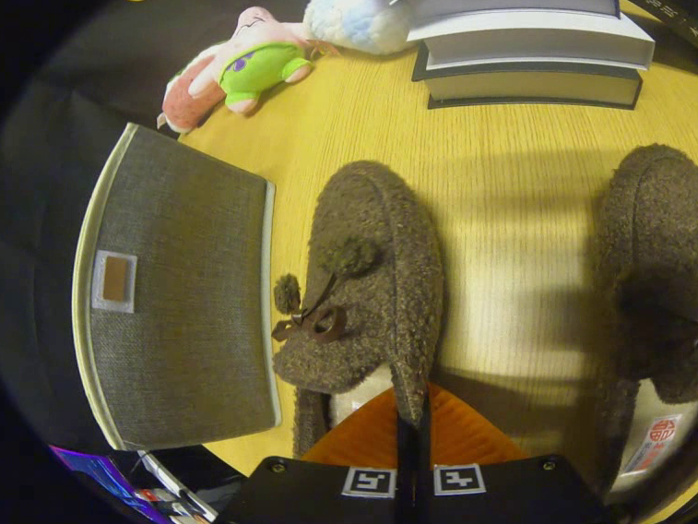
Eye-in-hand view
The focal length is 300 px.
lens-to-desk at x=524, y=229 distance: 161 mm.
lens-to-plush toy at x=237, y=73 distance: 312 mm.
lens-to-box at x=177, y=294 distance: 197 mm.
